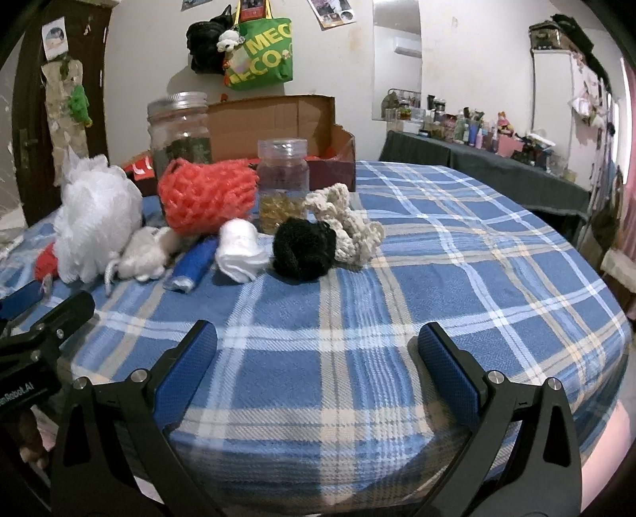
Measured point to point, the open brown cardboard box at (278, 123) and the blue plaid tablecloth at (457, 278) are 19 in apart.
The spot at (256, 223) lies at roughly 9 in from the camera.
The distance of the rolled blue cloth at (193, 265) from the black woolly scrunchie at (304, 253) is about 3 in.
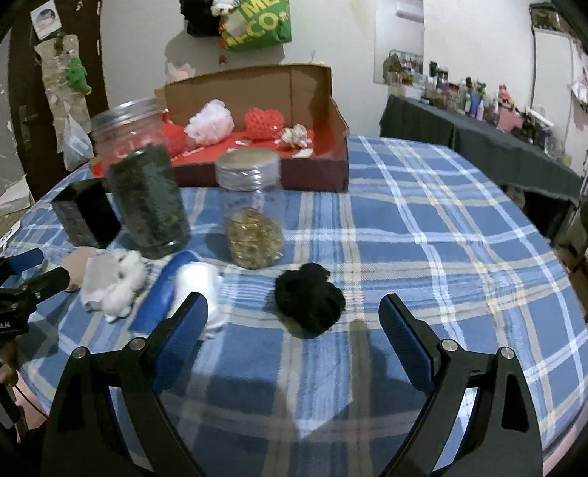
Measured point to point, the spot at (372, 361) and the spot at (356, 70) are 52 in apart.
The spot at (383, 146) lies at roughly 15 in from the camera.
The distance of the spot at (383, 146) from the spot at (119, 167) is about 16 in.
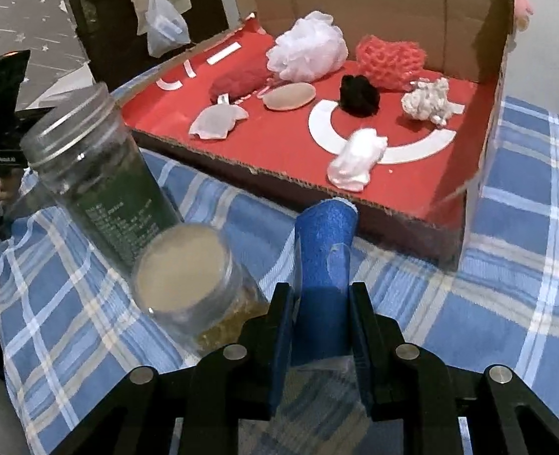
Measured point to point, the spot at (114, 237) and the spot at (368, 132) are 7 in apart.
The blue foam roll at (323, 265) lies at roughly 5 in from the camera.
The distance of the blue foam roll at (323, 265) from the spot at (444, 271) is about 3 in.
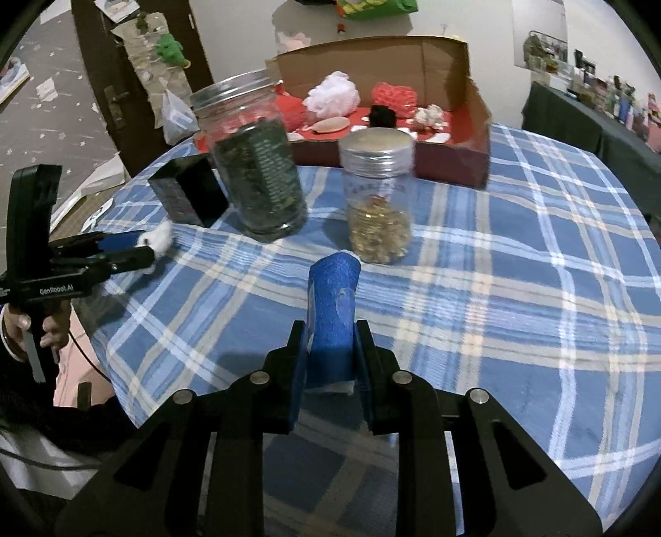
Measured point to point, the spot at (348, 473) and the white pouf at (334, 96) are 17 in apart.
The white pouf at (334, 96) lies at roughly 13 in from the camera.
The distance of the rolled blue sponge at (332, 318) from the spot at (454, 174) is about 7 in.
